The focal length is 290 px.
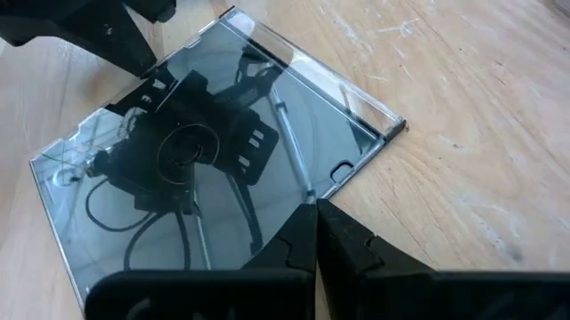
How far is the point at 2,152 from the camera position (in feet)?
0.64

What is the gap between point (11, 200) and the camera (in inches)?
6.94

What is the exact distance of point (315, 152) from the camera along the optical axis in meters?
0.13

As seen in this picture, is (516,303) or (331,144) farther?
(331,144)

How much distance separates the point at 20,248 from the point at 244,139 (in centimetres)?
14.0

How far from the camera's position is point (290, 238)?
73 millimetres

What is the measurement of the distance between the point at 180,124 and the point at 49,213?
3.60 inches

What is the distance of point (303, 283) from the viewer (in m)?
0.04

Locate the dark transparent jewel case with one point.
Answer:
(206, 159)

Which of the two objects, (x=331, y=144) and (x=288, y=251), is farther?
(x=331, y=144)

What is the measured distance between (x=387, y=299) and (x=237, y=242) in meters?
0.09

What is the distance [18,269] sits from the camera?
153 mm

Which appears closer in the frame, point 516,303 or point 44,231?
point 516,303

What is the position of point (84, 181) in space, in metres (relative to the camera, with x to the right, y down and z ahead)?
(-0.116, 0.012, 0.165)

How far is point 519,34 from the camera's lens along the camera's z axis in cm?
12.2

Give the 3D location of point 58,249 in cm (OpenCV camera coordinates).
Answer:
(-12.1, 4.7, 15.2)

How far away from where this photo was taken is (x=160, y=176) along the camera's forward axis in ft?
0.50

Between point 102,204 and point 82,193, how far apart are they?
19 mm
